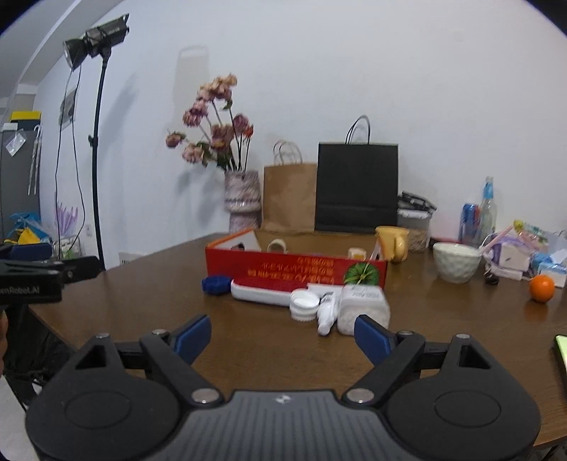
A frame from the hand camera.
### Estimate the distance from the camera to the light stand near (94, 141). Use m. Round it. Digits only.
0.80

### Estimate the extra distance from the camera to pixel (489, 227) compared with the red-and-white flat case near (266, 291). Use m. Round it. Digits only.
0.27

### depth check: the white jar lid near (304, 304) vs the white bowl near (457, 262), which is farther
white bowl

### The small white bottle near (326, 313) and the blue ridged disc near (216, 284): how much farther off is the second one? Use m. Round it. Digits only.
0.11

